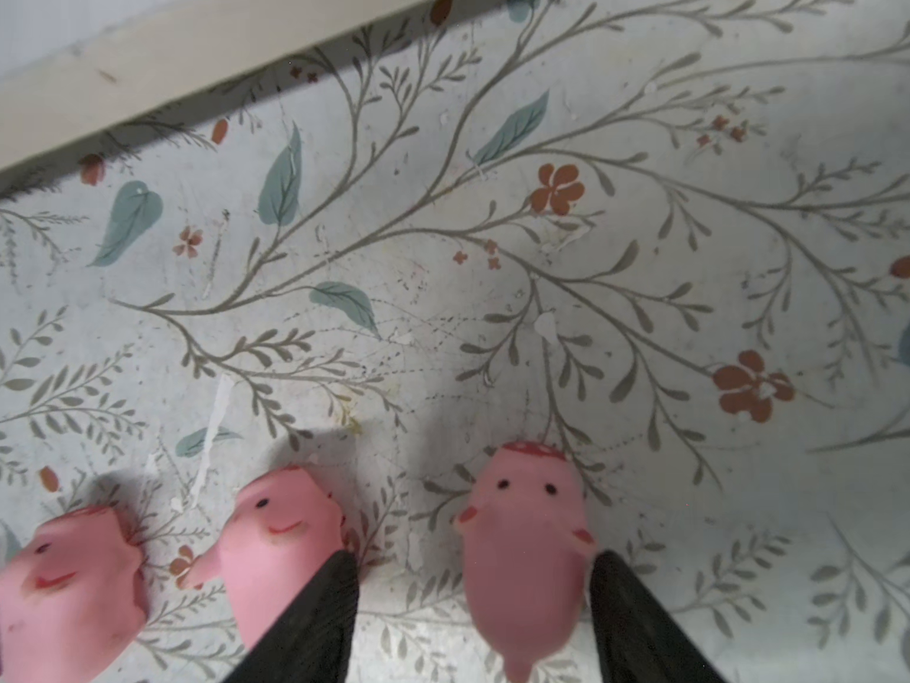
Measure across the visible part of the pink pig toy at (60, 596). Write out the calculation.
Actual size ≈ 4.0 cm
Endpoints: (19, 552), (116, 657)
Apparent size = √((116 − 19)² + (657 − 552)²) = 143 px
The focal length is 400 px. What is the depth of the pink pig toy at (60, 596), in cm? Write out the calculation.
Distance from the camera = focal length × actual size ÷ apparent size = 400 × 4.0 ÷ 143 = 11.2 cm
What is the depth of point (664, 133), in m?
0.12
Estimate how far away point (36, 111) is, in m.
0.08
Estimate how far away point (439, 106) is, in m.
0.13
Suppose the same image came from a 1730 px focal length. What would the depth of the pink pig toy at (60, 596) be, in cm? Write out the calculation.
Distance from the camera = focal length × actual size ÷ apparent size = 1730 × 4.0 ÷ 143 = 48.4 cm
